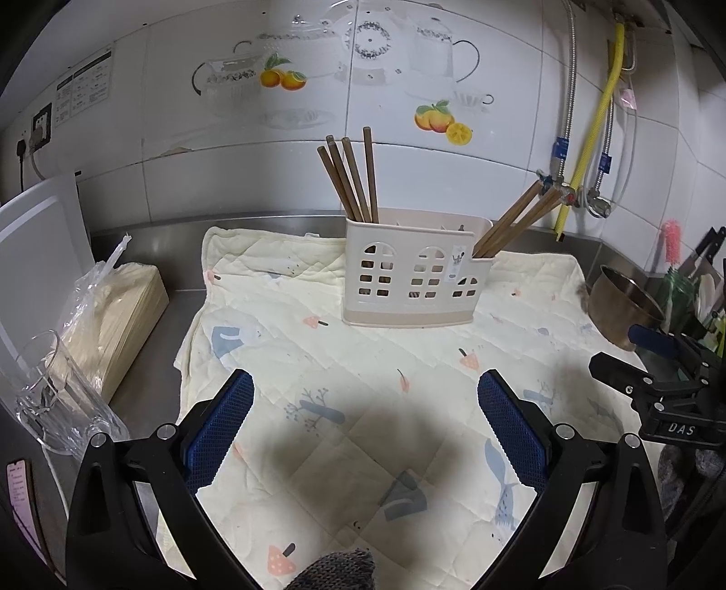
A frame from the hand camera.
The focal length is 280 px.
Would you say the point at (429,317) sits under 88 cm away from the camera?
(A) Yes
(B) No
Answer: (A) Yes
Would you say the point at (439,295) sits under 17 cm away from the camera?
(A) No
(B) Yes
Answer: (A) No
Would you say the point at (455,442) sits under 42 cm away from the camera?
(A) No
(B) Yes
Answer: (B) Yes
